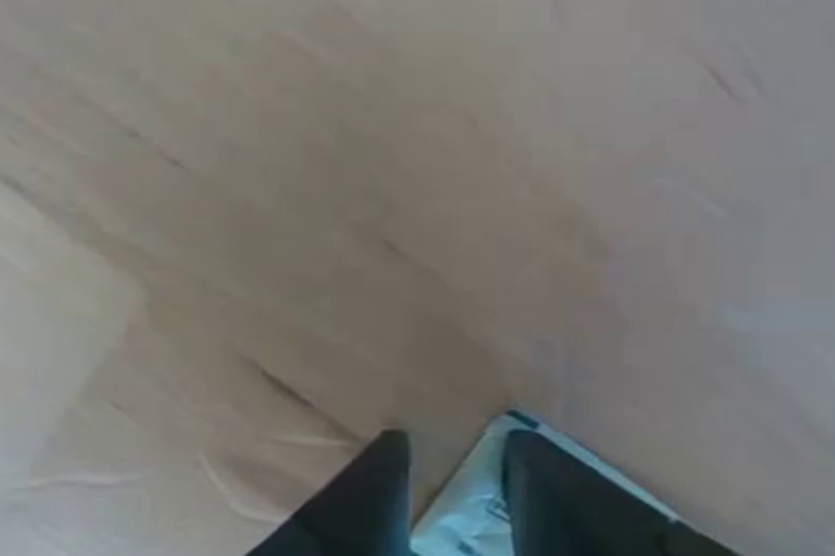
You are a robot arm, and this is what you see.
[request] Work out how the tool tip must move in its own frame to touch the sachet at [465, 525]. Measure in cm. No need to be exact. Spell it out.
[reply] Zero centimetres right / one centimetre down / one centimetre back.
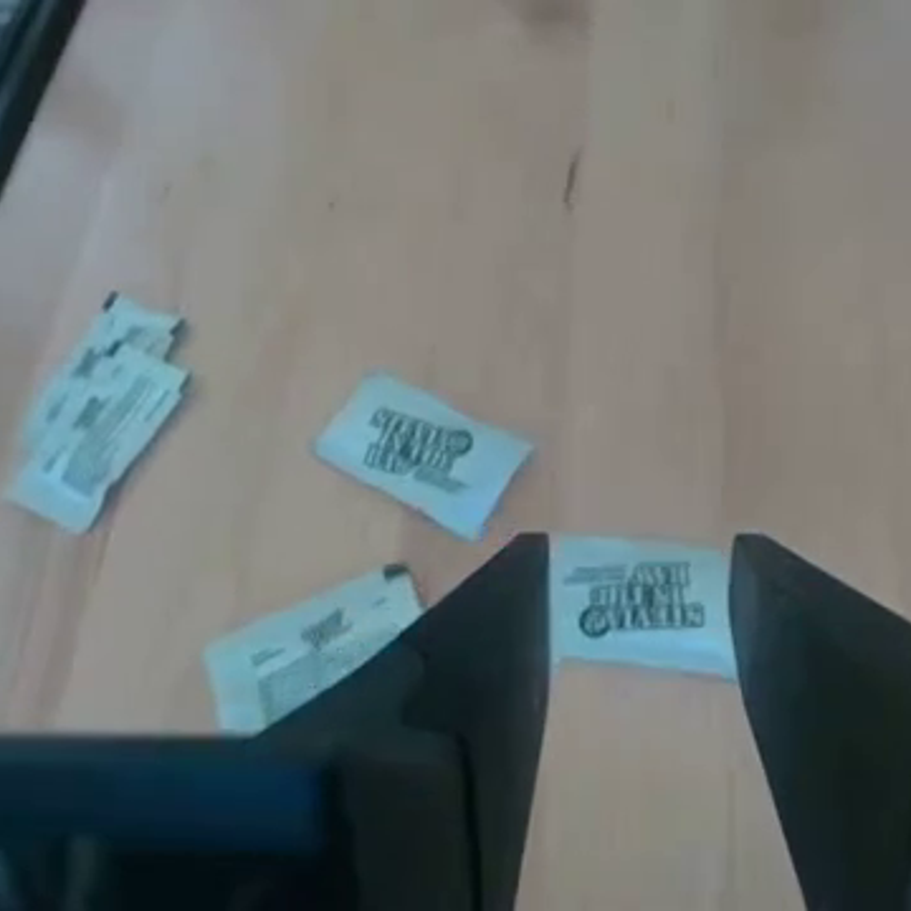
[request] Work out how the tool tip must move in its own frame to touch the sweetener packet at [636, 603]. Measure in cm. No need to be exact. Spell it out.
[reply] One centimetre right / six centimetres down / ten centimetres forward.
